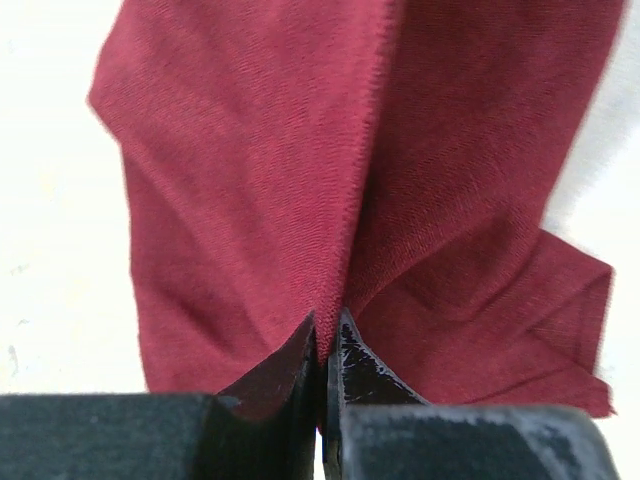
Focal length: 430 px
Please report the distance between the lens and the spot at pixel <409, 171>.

about 17.1 cm

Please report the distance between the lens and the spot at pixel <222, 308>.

about 23.0 cm

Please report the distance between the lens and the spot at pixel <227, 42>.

about 18.8 cm

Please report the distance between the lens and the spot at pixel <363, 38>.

about 15.7 cm

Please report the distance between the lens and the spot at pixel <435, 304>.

about 19.1 cm

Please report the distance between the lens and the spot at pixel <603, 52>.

about 15.5 cm

